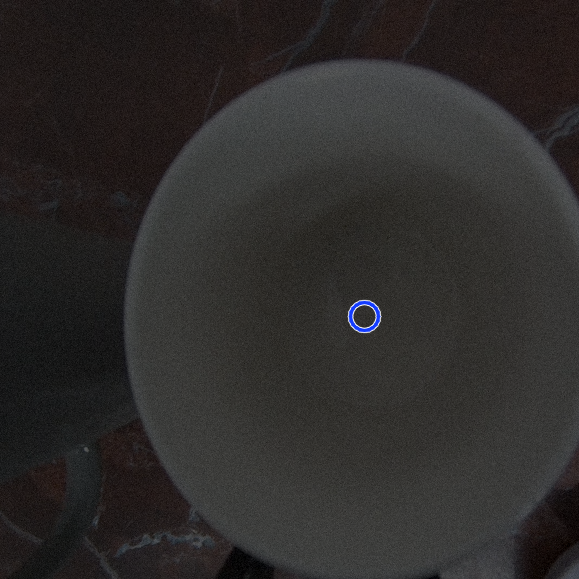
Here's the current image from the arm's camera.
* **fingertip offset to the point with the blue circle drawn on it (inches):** right by 1; up by 1; forward by 3
